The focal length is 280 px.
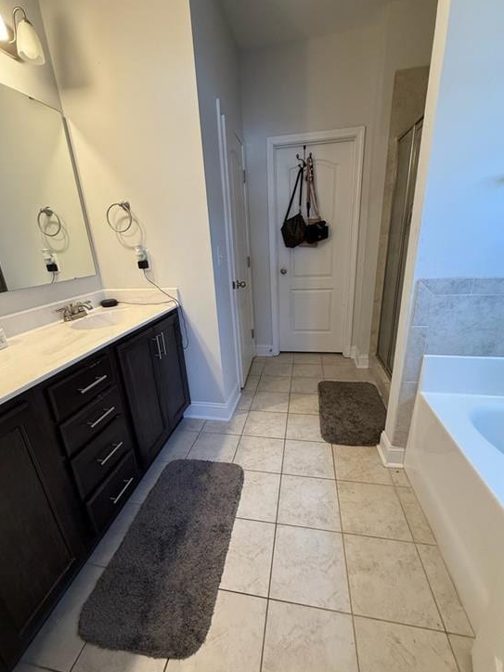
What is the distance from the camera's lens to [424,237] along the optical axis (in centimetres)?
126

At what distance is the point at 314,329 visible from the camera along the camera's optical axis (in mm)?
3047

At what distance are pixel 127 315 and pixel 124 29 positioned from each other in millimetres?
1488

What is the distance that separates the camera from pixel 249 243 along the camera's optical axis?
282cm

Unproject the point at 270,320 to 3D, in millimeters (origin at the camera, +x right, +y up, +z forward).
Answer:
(200, 164, 3051)

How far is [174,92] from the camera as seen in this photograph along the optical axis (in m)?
1.51

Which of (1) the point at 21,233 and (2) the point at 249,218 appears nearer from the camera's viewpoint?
(1) the point at 21,233

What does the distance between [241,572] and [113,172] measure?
217 centimetres

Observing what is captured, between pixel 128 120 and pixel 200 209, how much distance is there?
0.62 meters

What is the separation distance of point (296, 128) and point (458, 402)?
2.50 meters

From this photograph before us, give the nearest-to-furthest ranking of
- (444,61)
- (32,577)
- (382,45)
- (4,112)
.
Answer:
(32,577) → (444,61) → (4,112) → (382,45)

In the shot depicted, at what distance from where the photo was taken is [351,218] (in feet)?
8.64

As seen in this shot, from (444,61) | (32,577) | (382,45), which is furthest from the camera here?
(382,45)

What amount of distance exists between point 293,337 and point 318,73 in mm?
2325

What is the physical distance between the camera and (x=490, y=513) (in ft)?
2.91

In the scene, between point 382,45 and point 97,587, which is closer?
point 97,587

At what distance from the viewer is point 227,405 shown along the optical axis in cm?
208

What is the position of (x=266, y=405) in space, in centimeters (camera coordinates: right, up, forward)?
(12, -56, 226)

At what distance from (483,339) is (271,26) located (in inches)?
105

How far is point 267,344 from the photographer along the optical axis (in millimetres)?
3133

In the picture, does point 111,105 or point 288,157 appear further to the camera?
point 288,157

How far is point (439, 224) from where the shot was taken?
1234mm

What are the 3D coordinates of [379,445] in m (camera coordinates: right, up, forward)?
(0.79, -0.69, 1.75)
